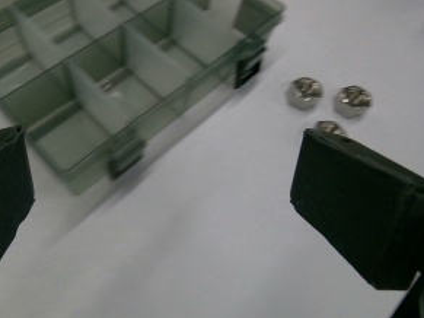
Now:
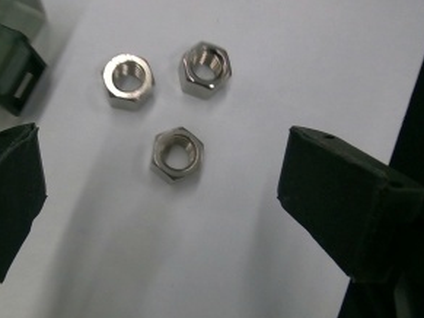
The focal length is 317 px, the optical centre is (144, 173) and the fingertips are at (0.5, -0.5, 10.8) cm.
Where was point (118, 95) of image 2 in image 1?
[300, 94]
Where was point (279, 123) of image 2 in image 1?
[393, 145]
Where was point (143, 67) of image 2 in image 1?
[318, 86]
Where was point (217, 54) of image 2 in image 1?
[363, 94]
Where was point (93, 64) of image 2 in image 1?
[284, 79]
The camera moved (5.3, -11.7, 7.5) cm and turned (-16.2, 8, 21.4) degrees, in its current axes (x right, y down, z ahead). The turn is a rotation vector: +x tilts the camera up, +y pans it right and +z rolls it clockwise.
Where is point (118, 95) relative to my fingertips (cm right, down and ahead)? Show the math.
Match in image 1: (300, 94)
Lens distortion: small
Without the rotation = (300, 94) rotated by (16.2, -8, -21.4) degrees = (207, -53)
Parallax in y = -53 - 95 = -148 px
Pixels from centre = -53 - 173 = -226 px
Depth = (focal length × move down - pixels from centre × move ahead) / parallax = (317 × (-11.7) - (-226) × 7.5) / (-148) = (-3708.9 - (-1695)) / (-148) = -2013.9 / (-148) = 13.6 cm
Right of the camera = (x - centre x) × depth / focal length = (118 - 144) × 13.6 / 317 = -1.1 cm
Down from the camera = (y - centre y) × depth / focal length = (95 - 173) × 13.6 / 317 = -3.3 cm
From the fingertips = (right, down, depth) - fingertips = (-1.1, -3.3, 13.6) - (0.5, -0.5, 10.8) = (-1.6, -2.8, 2.8) cm
Between the fingers? no
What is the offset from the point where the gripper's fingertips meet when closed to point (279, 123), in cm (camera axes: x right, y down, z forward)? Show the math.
Match in image 1: (393, 145)
Lens distortion: small
Without the rotation = (393, 145) rotated by (16.2, -8, -21.4) degrees = (307, -26)
Parallax in y = -26 - 123 = -149 px
Pixels from centre = -26 - 173 = -199 px
Depth = (focal length × move down - pixels from centre × move ahead) / parallax = (317 × (-11.7) - (-199) × 7.5) / (-149) = (-3708.9 - (-1492.5)) / (-149) = -2216.4 / (-149) = 14.9 cm
Right of the camera = (x - centre x) × depth / focal length = (279 - 144) × 14.9 / 317 = 6.3 cm
Down from the camera = (y - centre y) × depth / focal length = (123 - 173) × 14.9 / 317 = -2.4 cm
From the fingertips = (right, down, depth) - fingertips = (6.3, -2.4, 14.9) - (0.5, -0.5, 10.8) = (5.8, -1.9, 4.1) cm
Between the fingers? no
